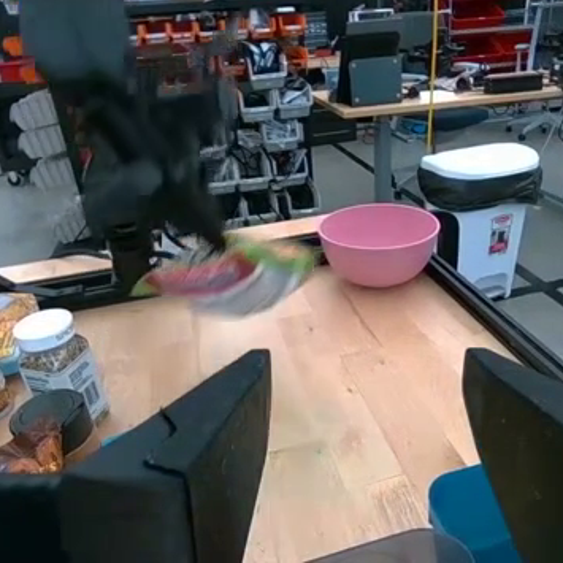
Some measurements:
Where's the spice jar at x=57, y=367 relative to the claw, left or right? left
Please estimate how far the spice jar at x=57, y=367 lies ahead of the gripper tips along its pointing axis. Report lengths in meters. approx. 0.261 m
